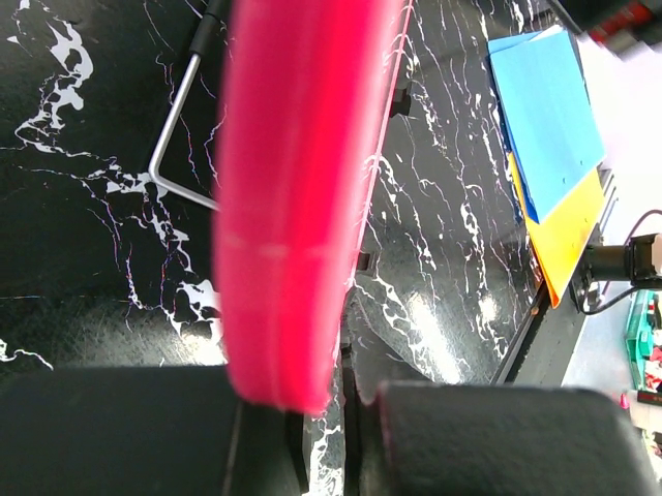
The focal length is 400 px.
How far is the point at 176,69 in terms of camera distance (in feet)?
0.764

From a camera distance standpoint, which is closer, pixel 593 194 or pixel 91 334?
pixel 91 334

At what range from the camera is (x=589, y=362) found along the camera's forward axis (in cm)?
73.1

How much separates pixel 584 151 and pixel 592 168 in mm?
35

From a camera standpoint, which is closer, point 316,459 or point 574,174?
point 316,459

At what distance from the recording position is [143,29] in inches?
8.71

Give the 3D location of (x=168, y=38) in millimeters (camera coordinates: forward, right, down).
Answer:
(230, -95, -123)

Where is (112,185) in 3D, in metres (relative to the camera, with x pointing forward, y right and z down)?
(0.207, -0.114, -0.034)

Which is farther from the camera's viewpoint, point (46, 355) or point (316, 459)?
point (316, 459)

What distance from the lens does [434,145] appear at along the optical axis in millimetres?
415

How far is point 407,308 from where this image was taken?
14.67 inches

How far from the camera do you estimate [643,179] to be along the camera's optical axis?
2.862 feet

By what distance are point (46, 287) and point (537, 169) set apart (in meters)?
0.590

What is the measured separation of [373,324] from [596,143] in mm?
643

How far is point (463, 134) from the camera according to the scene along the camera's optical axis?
0.456m

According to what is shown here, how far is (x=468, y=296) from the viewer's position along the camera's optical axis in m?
0.449

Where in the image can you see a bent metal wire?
[171,119]

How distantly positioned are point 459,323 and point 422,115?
0.222m
